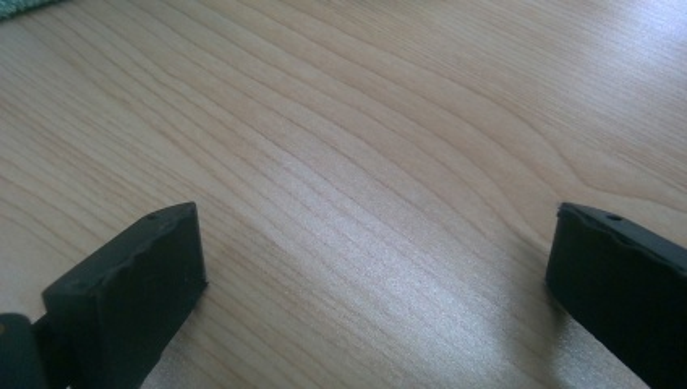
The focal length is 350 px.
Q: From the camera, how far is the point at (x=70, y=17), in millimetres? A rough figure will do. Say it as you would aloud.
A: one hundred forty-four millimetres
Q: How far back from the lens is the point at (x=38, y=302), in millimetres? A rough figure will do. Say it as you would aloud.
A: ninety-five millimetres
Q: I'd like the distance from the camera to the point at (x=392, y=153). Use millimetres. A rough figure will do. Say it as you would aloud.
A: one hundred fifteen millimetres
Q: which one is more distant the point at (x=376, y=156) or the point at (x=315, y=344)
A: the point at (x=376, y=156)
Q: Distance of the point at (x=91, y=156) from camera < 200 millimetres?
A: yep
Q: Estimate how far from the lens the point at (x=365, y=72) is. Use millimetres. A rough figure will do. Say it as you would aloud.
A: one hundred thirty millimetres
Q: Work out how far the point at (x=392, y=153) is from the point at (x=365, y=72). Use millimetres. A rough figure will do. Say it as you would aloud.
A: thirty-six millimetres
